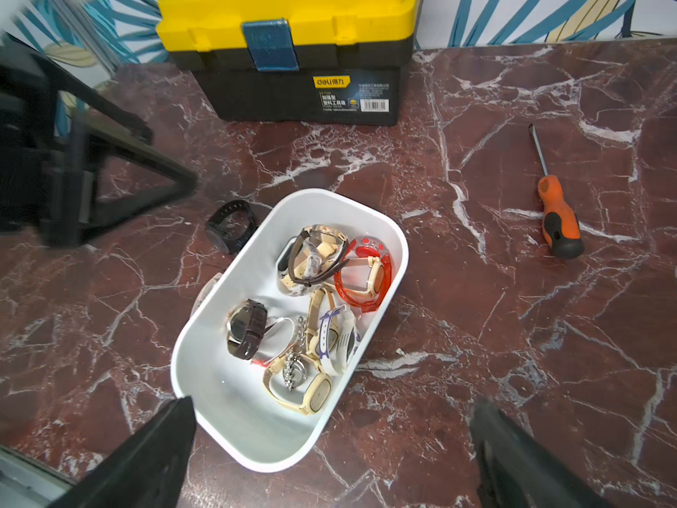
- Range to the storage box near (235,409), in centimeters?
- 29 cm
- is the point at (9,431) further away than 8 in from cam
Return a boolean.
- true
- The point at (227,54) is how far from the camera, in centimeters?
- 39 cm
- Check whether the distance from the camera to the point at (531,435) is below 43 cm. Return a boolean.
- true
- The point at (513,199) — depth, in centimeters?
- 36 cm
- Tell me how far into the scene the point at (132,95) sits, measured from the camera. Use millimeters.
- 622 mm
